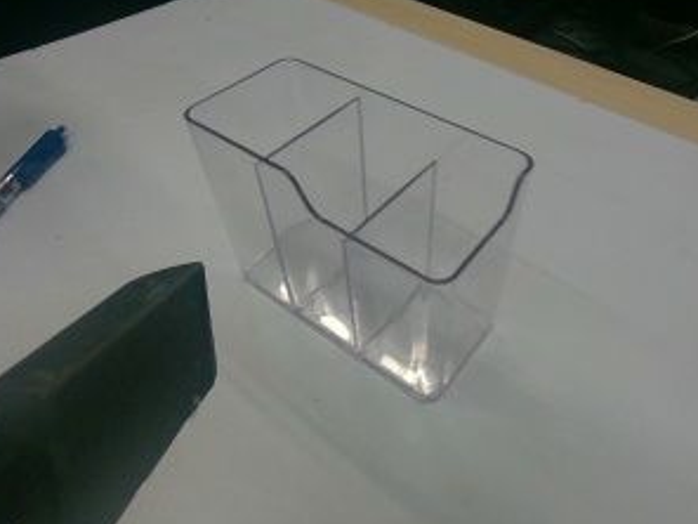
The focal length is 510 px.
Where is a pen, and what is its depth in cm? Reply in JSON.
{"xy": [45, 149], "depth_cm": 33.7}
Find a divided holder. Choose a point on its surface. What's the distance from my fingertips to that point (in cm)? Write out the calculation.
Where the fingertips would meet: pixel (452, 277), depth ≈ 11.2 cm
Divided holder: pixel (369, 194), depth ≈ 25.9 cm
Forward = object depth − fingertip depth = 25.9 − 11.2 = 14.7 cm
Right of the fingertips ≈ -3.0 cm
Down from the fingertips ≈ -3.3 cm
Total distance = √(forward² + right² + down²) = √(14.7² + (-3.0)² + (-3.3)²) = 15.4 cm
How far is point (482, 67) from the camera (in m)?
0.432
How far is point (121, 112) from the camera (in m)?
0.382
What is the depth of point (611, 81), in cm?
46.0
